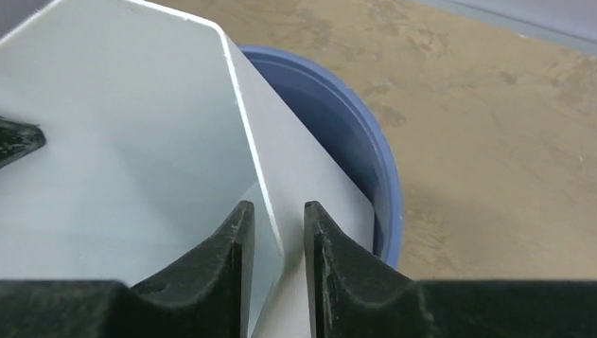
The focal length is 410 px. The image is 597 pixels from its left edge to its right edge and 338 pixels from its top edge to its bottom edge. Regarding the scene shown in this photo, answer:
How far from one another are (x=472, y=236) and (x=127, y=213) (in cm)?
40.9

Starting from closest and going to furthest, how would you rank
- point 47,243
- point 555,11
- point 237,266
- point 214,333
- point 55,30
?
point 214,333
point 237,266
point 55,30
point 47,243
point 555,11

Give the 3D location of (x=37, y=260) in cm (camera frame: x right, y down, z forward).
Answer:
(-17.1, 6.0, 26.1)

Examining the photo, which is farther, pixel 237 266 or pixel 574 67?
pixel 574 67

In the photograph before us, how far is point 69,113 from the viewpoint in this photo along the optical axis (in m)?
0.244

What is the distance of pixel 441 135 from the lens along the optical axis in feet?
1.830

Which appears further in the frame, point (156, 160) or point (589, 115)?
point (589, 115)

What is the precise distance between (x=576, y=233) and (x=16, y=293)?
58.7 cm

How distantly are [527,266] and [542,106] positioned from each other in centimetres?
21.0

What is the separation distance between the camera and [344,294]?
6.9 cm

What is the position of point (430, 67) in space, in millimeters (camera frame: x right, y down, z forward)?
(186, -144, 588)

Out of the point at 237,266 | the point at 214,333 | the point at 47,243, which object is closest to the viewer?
the point at 214,333

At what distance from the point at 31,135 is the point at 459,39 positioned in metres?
0.552

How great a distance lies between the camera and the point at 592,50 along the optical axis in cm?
55.6

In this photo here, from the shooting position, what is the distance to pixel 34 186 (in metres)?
0.257

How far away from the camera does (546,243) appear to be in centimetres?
49.9

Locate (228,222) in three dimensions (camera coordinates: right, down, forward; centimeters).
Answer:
(-2.1, 1.5, 11.9)

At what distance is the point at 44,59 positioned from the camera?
21.1 centimetres

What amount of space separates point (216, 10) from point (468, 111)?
431 mm

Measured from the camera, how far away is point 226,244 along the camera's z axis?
0.326ft

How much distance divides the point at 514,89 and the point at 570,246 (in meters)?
0.211

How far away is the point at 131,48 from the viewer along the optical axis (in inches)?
7.94
